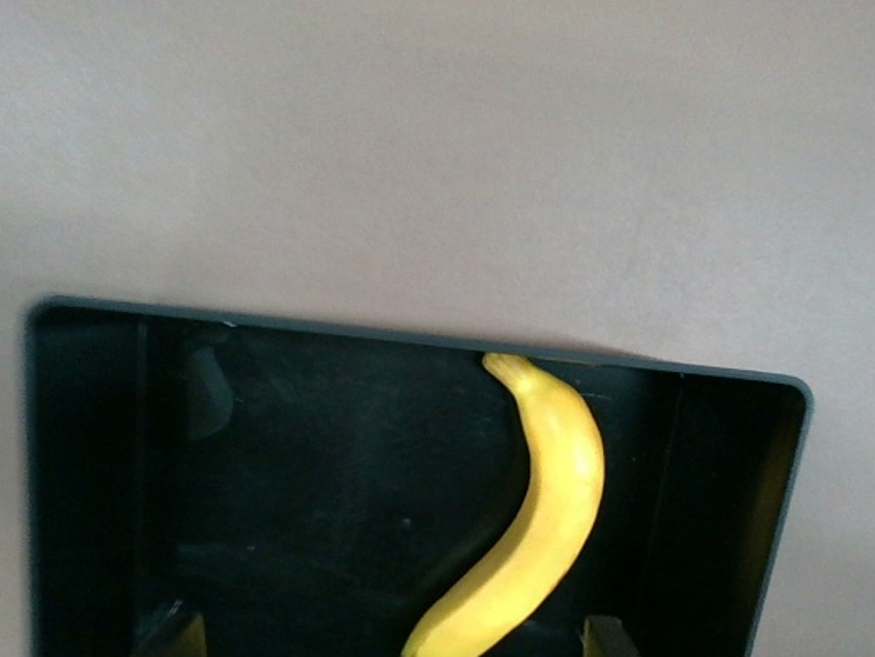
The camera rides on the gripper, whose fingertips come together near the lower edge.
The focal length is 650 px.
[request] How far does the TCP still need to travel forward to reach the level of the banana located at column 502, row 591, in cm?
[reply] 17.7 cm or so.
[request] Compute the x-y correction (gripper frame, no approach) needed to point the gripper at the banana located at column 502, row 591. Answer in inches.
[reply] It's 1.8 in to the right and 2.0 in down in the gripper's frame.
